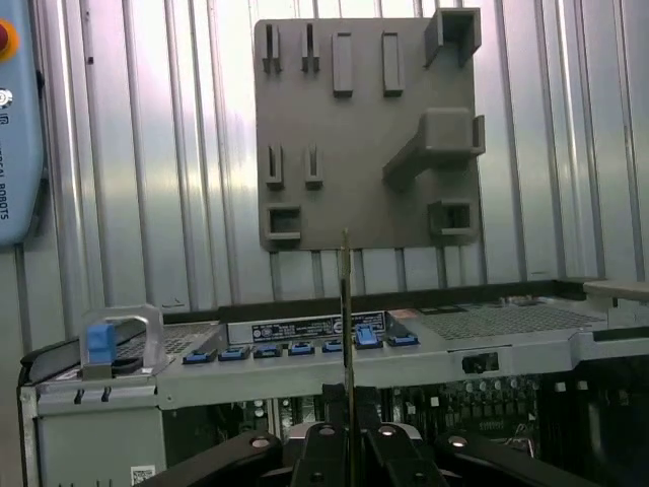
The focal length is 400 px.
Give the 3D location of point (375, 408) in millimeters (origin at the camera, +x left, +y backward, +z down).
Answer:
(-18, -139, 55)

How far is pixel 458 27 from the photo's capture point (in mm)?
364

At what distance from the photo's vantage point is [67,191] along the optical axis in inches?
14.72

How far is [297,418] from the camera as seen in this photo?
1.172 ft

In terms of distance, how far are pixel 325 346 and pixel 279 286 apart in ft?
0.48

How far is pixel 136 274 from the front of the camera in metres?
0.38

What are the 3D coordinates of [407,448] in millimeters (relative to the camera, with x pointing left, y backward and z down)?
(-22, -104, 52)

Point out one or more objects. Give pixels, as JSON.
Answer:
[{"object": "thin green strip", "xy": [346, 304]}]

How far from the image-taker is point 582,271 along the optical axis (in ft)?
1.27

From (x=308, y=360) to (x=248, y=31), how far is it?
32.0cm

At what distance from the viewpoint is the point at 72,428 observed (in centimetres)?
21.1

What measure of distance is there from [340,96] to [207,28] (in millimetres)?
144

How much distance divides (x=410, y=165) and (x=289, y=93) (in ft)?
0.47

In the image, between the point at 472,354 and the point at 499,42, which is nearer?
the point at 472,354

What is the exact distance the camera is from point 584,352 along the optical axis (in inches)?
9.13

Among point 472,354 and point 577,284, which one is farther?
point 577,284

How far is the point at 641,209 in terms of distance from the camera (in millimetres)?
389

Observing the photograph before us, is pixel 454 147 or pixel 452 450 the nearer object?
pixel 452 450
